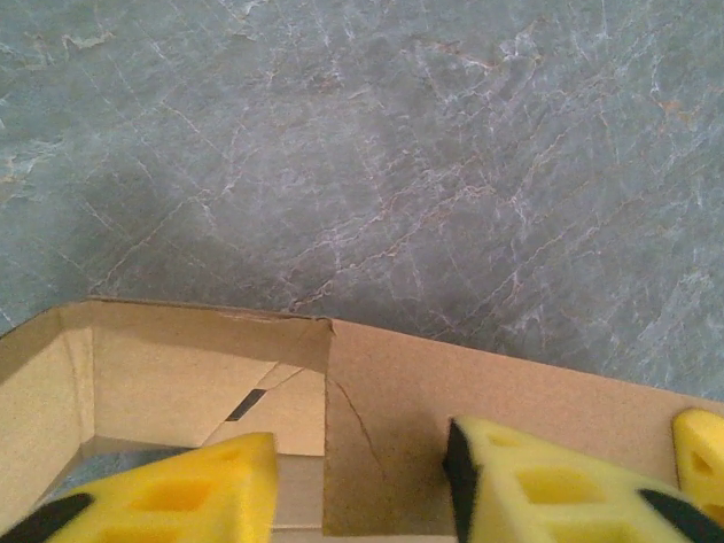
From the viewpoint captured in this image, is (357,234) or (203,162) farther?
(357,234)

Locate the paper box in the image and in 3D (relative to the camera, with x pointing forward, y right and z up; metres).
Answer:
(383,398), at (0.088, 0.004, -0.025)

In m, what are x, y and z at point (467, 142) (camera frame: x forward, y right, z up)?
(0.239, 0.056, 0.068)

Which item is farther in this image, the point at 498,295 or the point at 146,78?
the point at 498,295

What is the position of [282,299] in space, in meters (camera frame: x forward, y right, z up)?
(0.204, -0.036, -0.012)

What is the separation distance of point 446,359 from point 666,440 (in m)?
0.077

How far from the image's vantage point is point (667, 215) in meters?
0.330

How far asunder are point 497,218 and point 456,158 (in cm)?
4.4

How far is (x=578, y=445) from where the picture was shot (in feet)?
0.367

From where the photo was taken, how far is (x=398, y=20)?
211mm

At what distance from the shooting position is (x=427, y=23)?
21.8cm

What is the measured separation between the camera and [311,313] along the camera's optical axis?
0.211 meters

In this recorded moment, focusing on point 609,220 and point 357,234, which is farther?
point 609,220

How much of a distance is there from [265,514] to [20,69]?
0.164 metres

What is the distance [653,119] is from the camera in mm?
307

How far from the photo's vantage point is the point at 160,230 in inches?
6.94

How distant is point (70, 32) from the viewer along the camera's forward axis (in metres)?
0.155
